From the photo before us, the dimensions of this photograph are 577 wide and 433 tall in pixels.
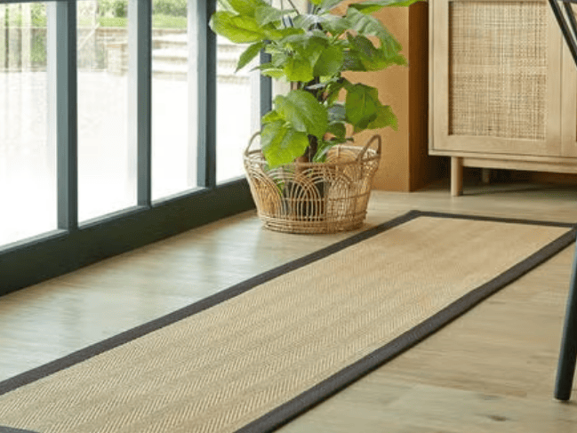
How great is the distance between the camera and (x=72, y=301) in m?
3.55

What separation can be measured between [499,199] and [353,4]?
107 cm

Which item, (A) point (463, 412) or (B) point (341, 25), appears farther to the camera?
(B) point (341, 25)

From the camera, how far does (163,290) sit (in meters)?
3.68

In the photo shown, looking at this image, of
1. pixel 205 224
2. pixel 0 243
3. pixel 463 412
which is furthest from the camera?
pixel 205 224

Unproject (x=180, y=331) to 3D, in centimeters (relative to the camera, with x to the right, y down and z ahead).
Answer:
(-24, 26, 324)

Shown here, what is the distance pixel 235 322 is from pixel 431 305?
1.63 ft

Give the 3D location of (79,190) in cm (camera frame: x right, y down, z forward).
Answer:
(-58, -7, 401)

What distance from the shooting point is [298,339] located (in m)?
3.18

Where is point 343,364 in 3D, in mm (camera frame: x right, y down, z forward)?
(114, 304, 2970)

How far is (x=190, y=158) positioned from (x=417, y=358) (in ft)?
5.78

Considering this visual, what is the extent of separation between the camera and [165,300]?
3565 millimetres

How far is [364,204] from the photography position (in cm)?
453

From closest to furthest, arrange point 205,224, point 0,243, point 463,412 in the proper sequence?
1. point 463,412
2. point 0,243
3. point 205,224

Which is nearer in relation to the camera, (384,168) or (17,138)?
(17,138)

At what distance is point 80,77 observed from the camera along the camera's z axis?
3938 millimetres

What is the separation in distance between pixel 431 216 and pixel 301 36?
0.83 metres

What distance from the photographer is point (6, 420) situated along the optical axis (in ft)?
8.43

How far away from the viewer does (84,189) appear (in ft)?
13.2

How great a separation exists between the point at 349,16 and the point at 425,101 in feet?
3.56

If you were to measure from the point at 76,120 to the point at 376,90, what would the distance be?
1.04m

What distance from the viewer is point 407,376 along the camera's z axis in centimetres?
289

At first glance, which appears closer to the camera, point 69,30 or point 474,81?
point 69,30
